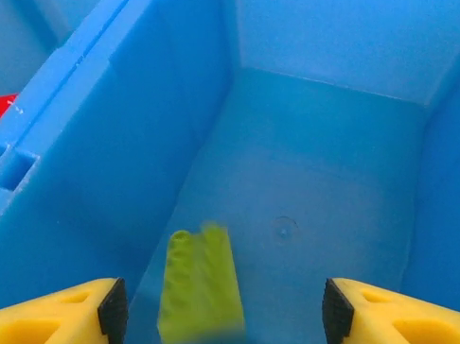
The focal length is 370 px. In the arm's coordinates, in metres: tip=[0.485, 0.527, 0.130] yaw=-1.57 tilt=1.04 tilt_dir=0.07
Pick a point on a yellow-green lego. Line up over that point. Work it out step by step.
Yellow-green lego: pixel (202, 308)
Spot straight below the gripper: (248, 342)
Offset right in the picture: about -0.018 m
Offset up in the picture: about 0.011 m
Picture right, in the arm's axes = (cos(yaw), sin(yaw)) = (cos(-1.57), sin(-1.57)) = (0.001, -1.000)
Picture up, in the arm's axes = (-sin(yaw), cos(yaw)) = (1.000, 0.001)
Move = offset right * picture right + offset up * picture up = -0.018 * (0.001, -1.000) + 0.011 * (1.000, 0.001) = (0.011, 0.018) m
Goal = tip + move = (0.485, 0.527) + (0.011, 0.018) = (0.496, 0.545) m
Distance to move = sqrt(0.011^2 + 0.018^2) = 0.021 m
Already lined up (within 0.02 m)? 0.021 >= 0.02, so no
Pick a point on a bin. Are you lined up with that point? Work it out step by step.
Bin: pixel (307, 91)
Spot straight below the gripper: (248, 342)
Offset right in the picture: about 0.046 m
Offset up in the picture: about 0.152 m
Picture right, in the arm's axes = (cos(yaw), sin(yaw)) = (cos(-1.57), sin(-1.57)) = (0.001, -1.000)
Picture up, in the arm's axes = (-sin(yaw), cos(yaw)) = (1.000, 0.001)
Move = offset right * picture right + offset up * picture up = 0.046 * (0.001, -1.000) + 0.152 * (1.000, 0.001) = (0.152, -0.046) m
Goal = tip + move = (0.485, 0.527) + (0.152, -0.046) = (0.637, 0.481) m
Distance to move = sqrt(0.152^2 + (-0.046)^2) = 0.159 m
Lined up (within 0.02 m)? 0.159 >= 0.02, so no
